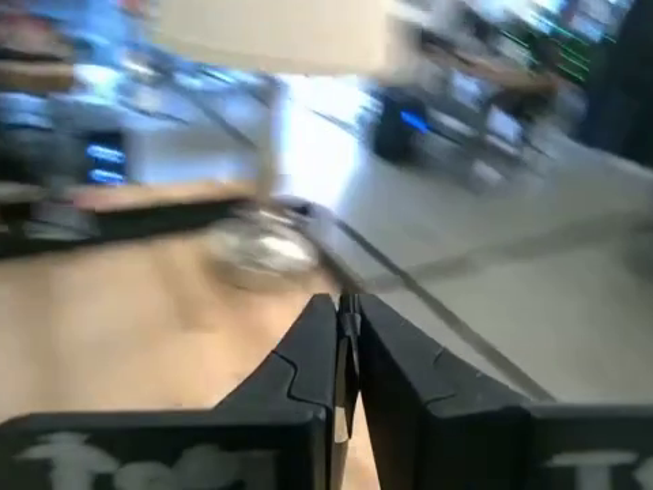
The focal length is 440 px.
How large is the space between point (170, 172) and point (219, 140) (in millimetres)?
761

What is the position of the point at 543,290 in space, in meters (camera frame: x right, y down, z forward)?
(1.102, 0.231, 2.283)

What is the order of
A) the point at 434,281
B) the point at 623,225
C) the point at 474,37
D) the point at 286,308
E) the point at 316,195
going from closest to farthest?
the point at 286,308
the point at 434,281
the point at 316,195
the point at 623,225
the point at 474,37

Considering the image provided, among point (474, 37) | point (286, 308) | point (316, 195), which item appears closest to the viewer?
point (286, 308)

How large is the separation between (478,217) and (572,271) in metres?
0.672

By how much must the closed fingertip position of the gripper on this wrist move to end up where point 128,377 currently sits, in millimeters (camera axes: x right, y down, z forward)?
(-194, 108, 302)

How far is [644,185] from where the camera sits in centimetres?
411.2

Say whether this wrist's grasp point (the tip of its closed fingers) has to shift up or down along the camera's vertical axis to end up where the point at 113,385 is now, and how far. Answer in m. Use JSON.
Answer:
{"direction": "down", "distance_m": 0.113}

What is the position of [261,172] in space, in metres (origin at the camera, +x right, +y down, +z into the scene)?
(-0.077, -0.086, 0.519)

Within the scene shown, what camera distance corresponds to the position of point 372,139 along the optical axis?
12.272 ft

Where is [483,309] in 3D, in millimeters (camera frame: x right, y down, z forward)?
(720, 296, 2059)

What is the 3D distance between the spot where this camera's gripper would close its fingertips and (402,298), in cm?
195.9

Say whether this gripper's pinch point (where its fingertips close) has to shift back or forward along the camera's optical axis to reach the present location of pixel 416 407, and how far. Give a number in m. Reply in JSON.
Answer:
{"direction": "back", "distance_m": 0.046}

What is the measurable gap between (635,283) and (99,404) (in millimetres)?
2842

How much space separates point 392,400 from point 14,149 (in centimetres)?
55.1

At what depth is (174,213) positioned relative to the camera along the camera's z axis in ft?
2.159

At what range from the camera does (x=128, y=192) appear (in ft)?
2.299

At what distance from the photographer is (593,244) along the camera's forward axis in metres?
2.846

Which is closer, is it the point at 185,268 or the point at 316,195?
the point at 185,268

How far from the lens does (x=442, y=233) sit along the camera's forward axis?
2.655 m

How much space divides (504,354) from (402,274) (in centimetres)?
60.2

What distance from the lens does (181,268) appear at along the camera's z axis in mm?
573

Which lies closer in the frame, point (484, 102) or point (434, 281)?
point (434, 281)

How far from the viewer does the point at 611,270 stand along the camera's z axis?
2.586 metres

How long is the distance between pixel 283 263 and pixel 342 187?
251.1 centimetres

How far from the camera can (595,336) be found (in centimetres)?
201.0
